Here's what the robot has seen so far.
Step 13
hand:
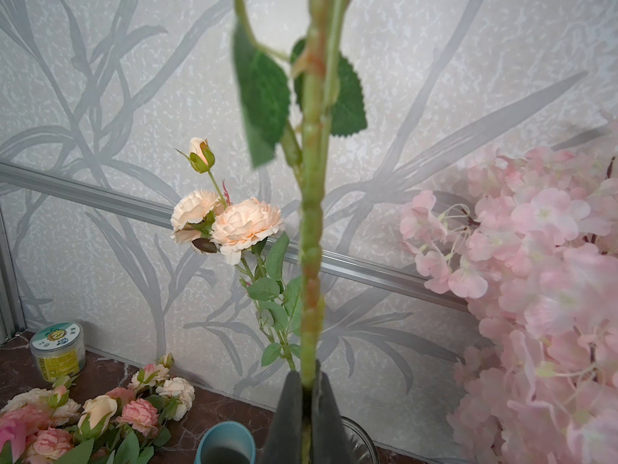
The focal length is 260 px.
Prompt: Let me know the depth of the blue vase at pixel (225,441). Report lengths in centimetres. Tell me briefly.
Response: I'd estimate 35.1cm.

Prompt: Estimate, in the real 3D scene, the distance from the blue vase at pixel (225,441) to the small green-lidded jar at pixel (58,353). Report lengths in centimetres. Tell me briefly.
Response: roughly 45.1cm

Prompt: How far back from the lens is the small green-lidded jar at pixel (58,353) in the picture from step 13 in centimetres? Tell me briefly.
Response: Roughly 53.3cm from the viewpoint.

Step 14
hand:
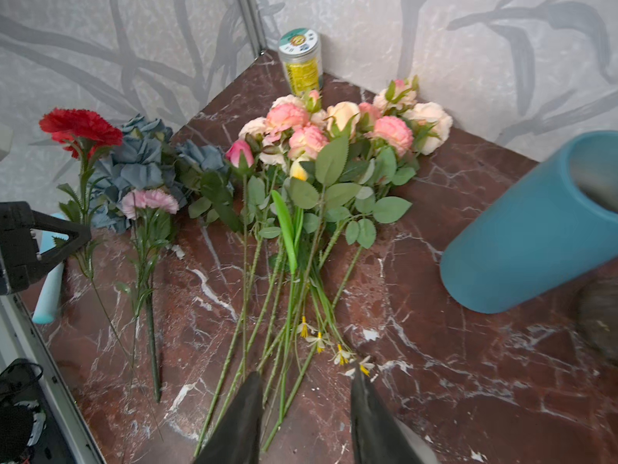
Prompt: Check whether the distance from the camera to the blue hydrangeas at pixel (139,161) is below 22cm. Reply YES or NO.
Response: NO.

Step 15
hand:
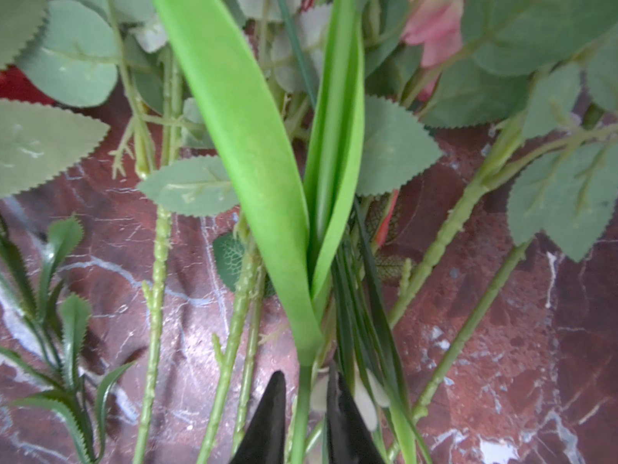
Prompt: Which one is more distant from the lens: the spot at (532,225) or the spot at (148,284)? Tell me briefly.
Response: That's the spot at (148,284).

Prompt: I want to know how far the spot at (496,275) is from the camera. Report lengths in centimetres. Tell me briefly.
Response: Roughly 13.3cm.

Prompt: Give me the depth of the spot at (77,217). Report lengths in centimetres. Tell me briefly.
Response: I'd say 12.8cm.

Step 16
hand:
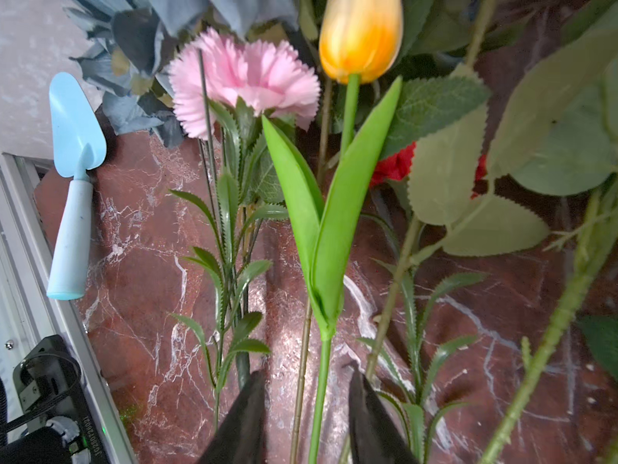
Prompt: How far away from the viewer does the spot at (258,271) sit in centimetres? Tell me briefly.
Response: 14.1cm or so.

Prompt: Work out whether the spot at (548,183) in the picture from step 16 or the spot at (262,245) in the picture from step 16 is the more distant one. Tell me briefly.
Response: Looks like the spot at (262,245) in the picture from step 16.

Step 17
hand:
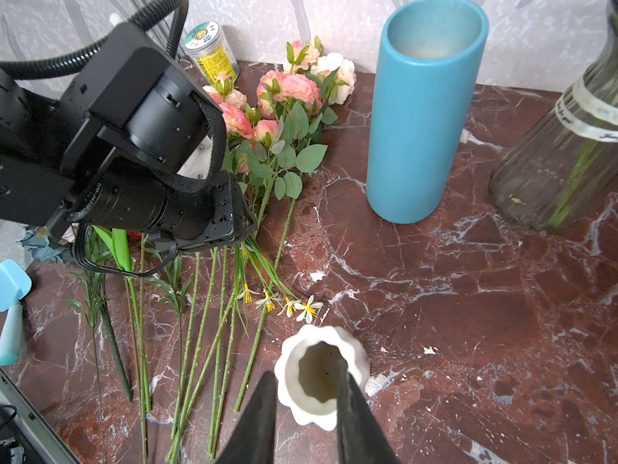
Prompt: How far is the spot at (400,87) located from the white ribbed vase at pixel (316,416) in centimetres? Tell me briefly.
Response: They're about 21.6cm apart.

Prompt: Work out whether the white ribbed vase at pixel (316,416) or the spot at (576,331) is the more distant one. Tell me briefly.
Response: The spot at (576,331), by depth.

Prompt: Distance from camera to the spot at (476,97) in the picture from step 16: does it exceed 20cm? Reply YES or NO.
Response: NO.

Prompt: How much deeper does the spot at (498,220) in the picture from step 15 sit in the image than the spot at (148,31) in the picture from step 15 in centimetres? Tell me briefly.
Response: The gap is 3.9cm.

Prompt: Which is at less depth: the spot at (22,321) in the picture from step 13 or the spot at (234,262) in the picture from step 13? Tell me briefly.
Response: The closer one is the spot at (234,262) in the picture from step 13.

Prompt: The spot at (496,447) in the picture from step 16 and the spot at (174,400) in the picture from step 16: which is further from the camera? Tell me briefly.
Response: The spot at (174,400) in the picture from step 16 is deeper.

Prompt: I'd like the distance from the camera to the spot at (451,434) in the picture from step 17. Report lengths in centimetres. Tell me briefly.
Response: The camera is 26.8cm from the spot at (451,434) in the picture from step 17.

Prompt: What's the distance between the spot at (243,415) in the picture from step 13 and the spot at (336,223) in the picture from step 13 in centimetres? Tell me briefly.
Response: Straight line: 45.6cm.

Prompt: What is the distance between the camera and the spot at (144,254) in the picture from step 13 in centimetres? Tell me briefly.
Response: Close to 55.5cm.

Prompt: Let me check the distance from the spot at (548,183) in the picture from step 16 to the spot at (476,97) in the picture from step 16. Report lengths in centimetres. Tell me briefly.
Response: 6.1cm

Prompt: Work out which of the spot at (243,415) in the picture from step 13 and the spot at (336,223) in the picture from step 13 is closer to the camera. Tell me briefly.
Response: The spot at (336,223) in the picture from step 13 is closer to the camera.

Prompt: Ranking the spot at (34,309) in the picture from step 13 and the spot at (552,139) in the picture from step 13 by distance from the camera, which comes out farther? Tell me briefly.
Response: Probably the spot at (34,309) in the picture from step 13.

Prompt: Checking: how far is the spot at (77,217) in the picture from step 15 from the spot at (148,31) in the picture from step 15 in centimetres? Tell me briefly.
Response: My estimate is 9.1cm.

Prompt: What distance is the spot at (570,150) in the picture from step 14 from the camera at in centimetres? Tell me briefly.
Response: Somewhere near 18.3cm.

